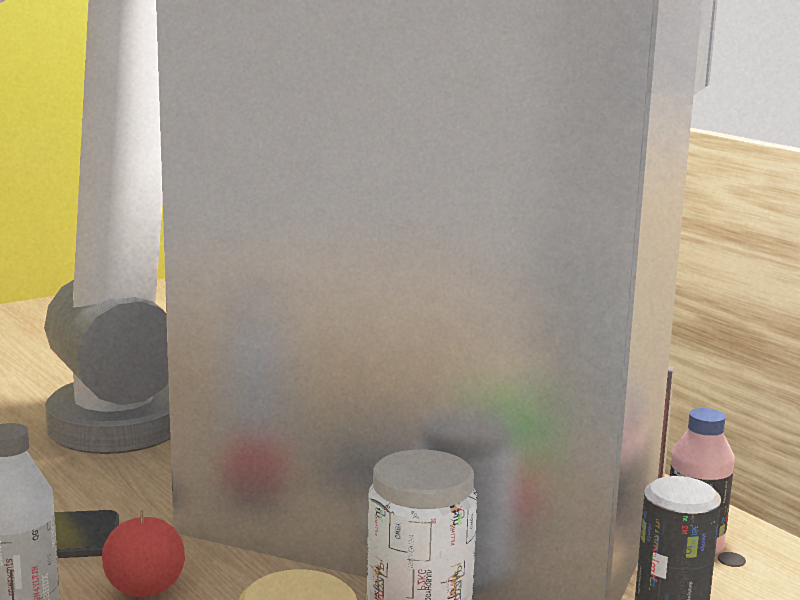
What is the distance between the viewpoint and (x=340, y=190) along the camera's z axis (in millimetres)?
924

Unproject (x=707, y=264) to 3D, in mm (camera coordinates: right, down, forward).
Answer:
(373, -43, 1498)

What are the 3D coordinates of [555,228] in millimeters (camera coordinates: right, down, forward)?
(109, -50, 868)

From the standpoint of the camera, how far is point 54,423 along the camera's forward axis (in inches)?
48.70

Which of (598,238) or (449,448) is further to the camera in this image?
(449,448)

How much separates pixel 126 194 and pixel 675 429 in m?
0.781

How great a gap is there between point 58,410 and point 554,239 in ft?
1.985

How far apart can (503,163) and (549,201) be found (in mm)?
42

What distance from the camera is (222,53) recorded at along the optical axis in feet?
3.058

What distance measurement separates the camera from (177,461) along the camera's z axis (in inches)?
41.41

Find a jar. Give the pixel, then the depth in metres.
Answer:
(421, 527), 0.875 metres

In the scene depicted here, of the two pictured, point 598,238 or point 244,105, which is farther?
point 244,105

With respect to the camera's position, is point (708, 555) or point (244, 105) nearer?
point (708, 555)

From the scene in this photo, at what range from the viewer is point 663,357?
102.2 centimetres

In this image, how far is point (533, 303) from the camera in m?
0.889

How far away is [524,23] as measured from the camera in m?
0.838

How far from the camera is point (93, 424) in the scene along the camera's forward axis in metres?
1.216

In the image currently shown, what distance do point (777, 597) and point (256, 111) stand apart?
1.857ft
